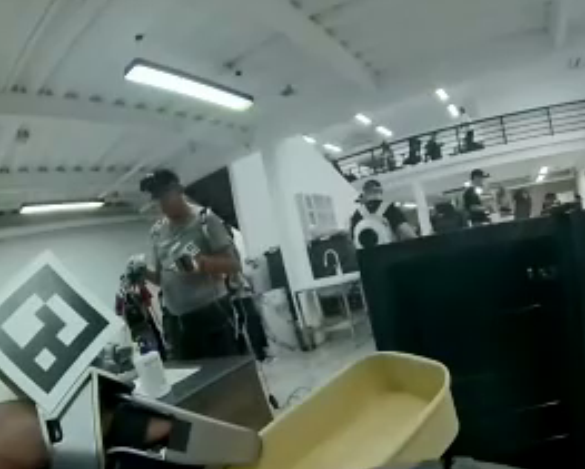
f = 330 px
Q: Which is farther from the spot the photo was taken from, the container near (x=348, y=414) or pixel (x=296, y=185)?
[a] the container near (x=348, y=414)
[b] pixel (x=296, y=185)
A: [b] pixel (x=296, y=185)
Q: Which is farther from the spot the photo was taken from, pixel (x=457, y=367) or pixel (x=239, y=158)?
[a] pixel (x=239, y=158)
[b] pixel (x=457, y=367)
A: [a] pixel (x=239, y=158)
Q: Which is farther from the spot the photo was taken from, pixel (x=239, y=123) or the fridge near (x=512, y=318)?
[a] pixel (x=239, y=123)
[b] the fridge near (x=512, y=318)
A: [a] pixel (x=239, y=123)
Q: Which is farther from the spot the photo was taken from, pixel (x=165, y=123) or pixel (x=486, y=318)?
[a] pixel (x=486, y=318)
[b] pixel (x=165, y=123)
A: [b] pixel (x=165, y=123)
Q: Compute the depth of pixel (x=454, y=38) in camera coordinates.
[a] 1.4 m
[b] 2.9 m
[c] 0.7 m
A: [b] 2.9 m
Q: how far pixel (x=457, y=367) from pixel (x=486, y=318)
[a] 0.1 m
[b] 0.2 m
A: [a] 0.1 m
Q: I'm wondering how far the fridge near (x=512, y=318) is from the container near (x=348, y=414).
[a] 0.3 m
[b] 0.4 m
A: [b] 0.4 m
